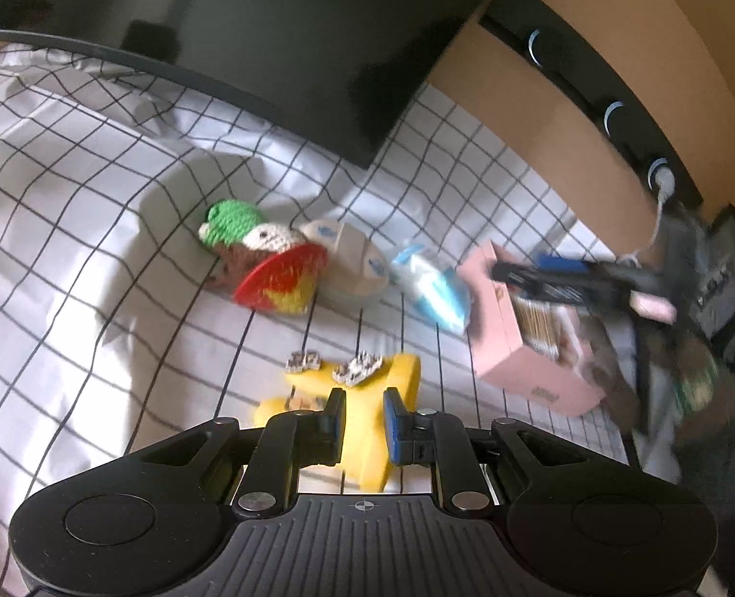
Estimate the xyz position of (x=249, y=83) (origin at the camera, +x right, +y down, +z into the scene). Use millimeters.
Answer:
(-113, -209, 292)

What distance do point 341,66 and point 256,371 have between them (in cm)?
27.9

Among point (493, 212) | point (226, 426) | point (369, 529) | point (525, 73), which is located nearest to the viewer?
point (369, 529)

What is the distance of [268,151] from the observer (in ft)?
1.22

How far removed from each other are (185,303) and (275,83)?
221 mm

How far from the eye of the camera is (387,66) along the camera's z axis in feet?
0.95

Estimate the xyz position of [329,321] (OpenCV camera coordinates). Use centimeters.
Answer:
(-3.3, 2.0, 30.8)

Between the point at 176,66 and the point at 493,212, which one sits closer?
the point at 176,66

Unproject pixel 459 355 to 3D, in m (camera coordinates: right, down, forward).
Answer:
(0.099, 0.061, 0.377)

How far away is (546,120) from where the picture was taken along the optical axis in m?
0.42

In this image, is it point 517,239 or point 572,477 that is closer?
point 572,477

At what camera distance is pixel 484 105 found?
42.4 centimetres

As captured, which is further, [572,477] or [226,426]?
[226,426]

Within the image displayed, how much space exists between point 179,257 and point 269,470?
0.770 ft

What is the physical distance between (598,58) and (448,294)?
0.39 metres

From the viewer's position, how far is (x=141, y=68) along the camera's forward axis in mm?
262

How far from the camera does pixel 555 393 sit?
1.255 feet

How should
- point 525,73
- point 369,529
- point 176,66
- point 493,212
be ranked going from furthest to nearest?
point 493,212 → point 525,73 → point 176,66 → point 369,529

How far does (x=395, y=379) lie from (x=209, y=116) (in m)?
0.38

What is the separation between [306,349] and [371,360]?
0.08 metres

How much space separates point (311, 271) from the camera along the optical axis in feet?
0.83

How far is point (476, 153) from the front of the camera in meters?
0.46

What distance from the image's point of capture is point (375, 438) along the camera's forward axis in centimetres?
17.9
